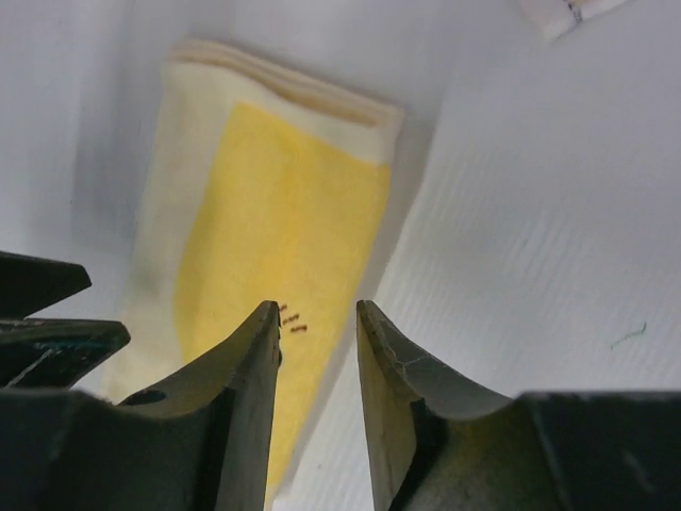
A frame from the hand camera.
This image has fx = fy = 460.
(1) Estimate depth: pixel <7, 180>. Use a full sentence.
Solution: Pixel <7, 180> sits 28.3 centimetres from the camera.
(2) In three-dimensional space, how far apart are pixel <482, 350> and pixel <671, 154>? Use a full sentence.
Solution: The real-world distance between pixel <482, 350> and pixel <671, 154> is approximately 11.0 centimetres.
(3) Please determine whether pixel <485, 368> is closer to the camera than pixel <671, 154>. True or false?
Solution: false
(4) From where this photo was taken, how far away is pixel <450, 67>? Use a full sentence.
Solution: Measured from the camera, pixel <450, 67> is 19.6 centimetres away.
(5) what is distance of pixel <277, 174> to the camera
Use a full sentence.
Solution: The camera sees pixel <277, 174> at a depth of 21.1 centimetres.
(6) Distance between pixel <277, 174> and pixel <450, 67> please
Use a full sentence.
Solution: The distance separating pixel <277, 174> and pixel <450, 67> is roughly 8.8 centimetres.
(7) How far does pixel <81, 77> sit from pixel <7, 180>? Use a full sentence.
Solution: Measured in 3D, the distance from pixel <7, 180> to pixel <81, 77> is 9.1 centimetres.
